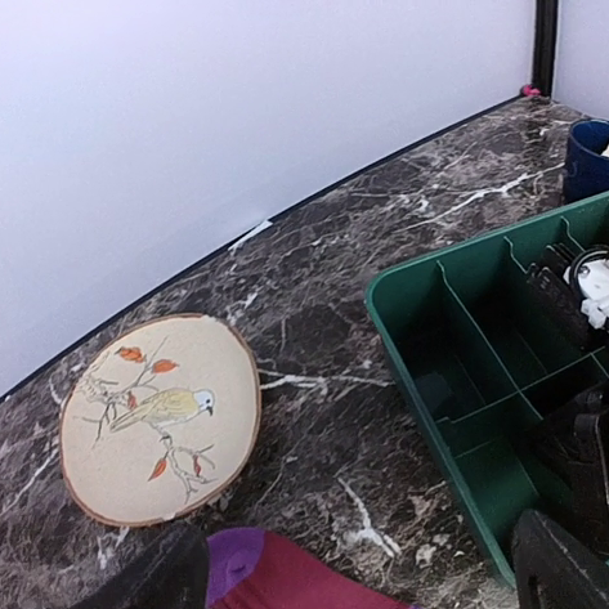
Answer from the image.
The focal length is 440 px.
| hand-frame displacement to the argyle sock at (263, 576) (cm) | 6.1 to the left / 18.2 down / 10.0 forward |
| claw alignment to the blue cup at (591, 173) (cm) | 24.5 to the right / 5.4 up |
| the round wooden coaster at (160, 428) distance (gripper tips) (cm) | 29.9 |
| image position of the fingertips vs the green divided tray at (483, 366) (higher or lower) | lower |
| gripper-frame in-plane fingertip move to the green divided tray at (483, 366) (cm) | 9.1 to the right / 7.3 down |
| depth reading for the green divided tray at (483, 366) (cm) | 29.9 |
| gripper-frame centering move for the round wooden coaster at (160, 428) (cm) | 16.1 to the left / 14.2 down |
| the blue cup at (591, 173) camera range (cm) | 39.4 |
